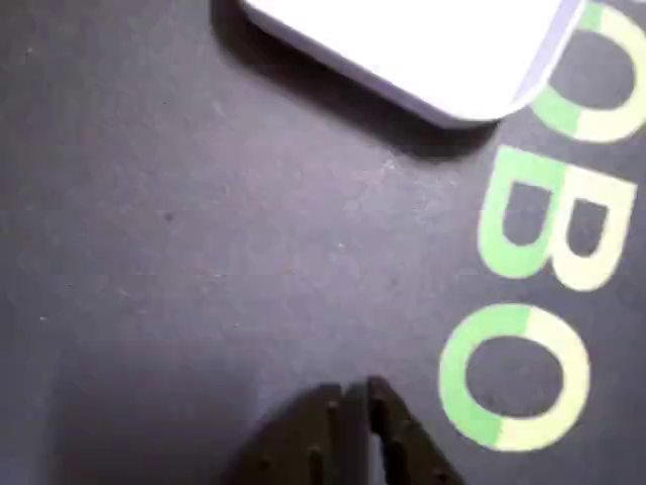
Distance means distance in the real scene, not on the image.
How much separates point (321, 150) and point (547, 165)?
0.230ft

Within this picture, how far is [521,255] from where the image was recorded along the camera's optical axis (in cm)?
10.8

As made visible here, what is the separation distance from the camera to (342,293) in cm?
10.5

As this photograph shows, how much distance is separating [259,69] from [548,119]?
0.291 ft

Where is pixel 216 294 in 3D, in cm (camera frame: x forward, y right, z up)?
(10.2, -3.0, -1.4)

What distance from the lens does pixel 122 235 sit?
0.329ft

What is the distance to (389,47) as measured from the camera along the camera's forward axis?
104 millimetres

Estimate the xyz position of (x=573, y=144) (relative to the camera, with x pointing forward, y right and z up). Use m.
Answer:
(0.109, 0.079, 0.032)

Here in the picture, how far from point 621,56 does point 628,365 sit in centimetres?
10.0

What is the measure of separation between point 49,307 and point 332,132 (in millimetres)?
95

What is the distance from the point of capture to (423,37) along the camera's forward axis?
0.10 m

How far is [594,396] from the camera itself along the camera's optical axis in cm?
11.1

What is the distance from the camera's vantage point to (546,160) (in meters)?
0.11

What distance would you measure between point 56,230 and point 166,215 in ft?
0.10

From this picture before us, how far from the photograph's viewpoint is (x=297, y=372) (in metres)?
0.10

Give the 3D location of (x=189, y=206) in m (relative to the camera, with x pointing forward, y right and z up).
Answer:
(0.101, -0.038, 0.012)

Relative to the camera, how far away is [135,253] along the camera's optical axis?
100mm

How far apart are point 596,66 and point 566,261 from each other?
62mm
